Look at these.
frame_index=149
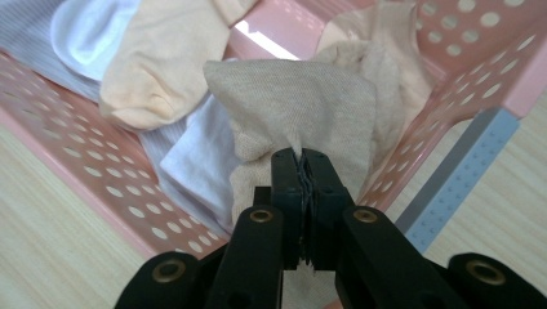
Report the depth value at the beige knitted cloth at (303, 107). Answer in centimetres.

About 12.4 cm

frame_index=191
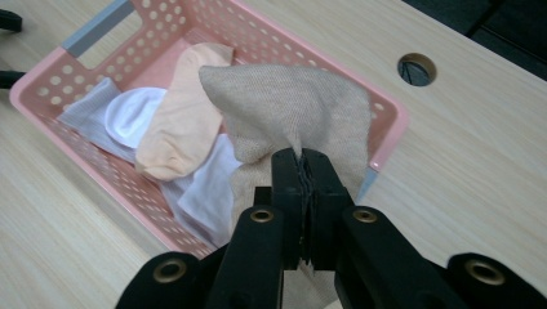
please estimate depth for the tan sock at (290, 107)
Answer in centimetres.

About 12.3 cm

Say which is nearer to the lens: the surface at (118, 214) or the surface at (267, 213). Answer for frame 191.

The surface at (267, 213)

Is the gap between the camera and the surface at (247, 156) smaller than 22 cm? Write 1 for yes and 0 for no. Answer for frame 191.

1

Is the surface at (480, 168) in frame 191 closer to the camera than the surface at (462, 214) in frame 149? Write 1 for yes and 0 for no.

0

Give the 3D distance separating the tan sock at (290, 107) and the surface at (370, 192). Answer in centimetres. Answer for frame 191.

About 21.2 cm

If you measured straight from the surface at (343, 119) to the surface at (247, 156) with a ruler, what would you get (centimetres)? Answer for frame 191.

About 5.5 cm

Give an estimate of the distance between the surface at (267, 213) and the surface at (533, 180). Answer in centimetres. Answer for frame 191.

About 36.7 cm

